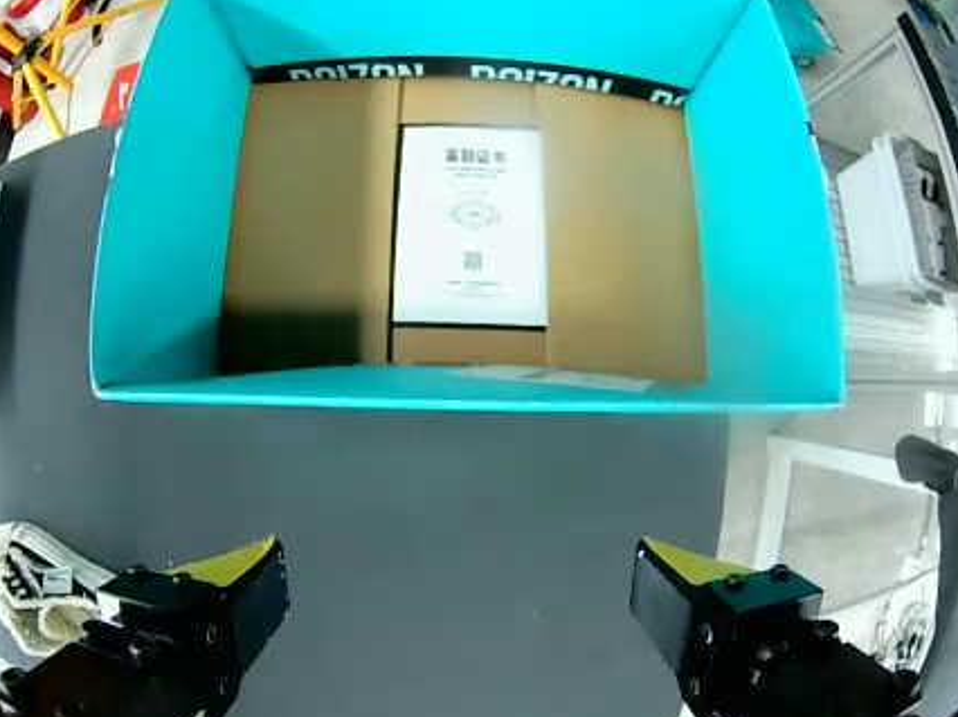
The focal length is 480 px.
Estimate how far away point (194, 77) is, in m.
0.24
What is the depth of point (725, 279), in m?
0.31
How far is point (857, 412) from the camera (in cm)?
54.4
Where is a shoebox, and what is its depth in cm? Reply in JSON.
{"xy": [183, 142], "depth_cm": 25.0}
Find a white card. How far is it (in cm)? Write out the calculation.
Position in the image: (471, 225)
Endpoints: (396, 228), (543, 228)
Size in pixels = 543 − 396 = 147 px
Physical size ≈ 11.1 cm
Depth = focal length × physical size / size in pixels = 480 × 11.1 / 147 = 36.2 cm
